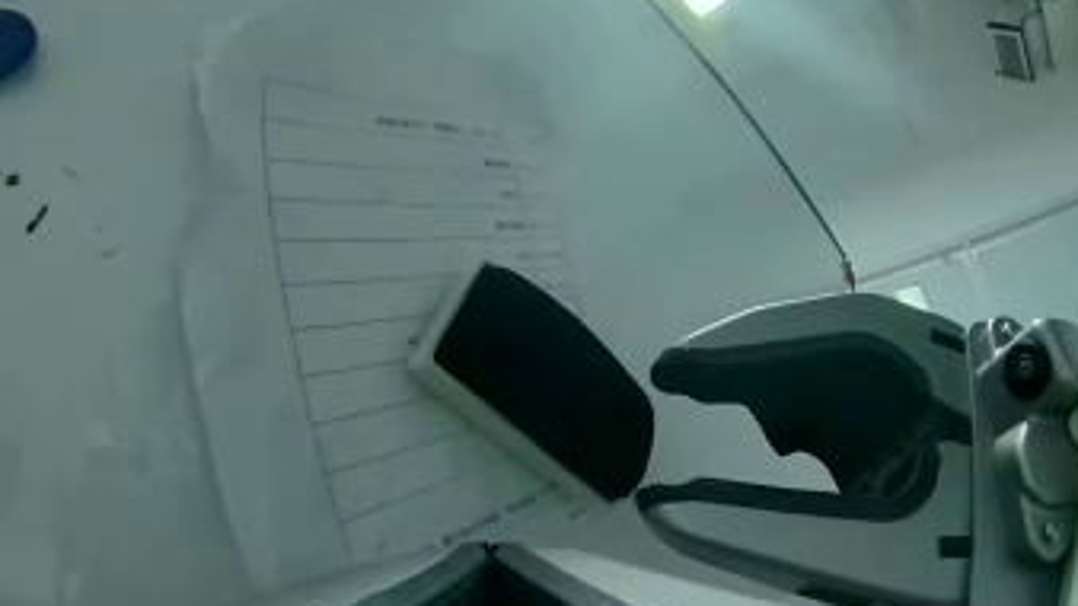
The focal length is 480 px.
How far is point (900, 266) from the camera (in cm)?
171.3
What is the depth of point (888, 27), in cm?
146.4
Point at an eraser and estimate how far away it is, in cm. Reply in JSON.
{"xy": [502, 355], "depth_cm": 17.4}
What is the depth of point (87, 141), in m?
0.124
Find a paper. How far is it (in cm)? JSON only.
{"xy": [339, 218], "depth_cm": 17.5}
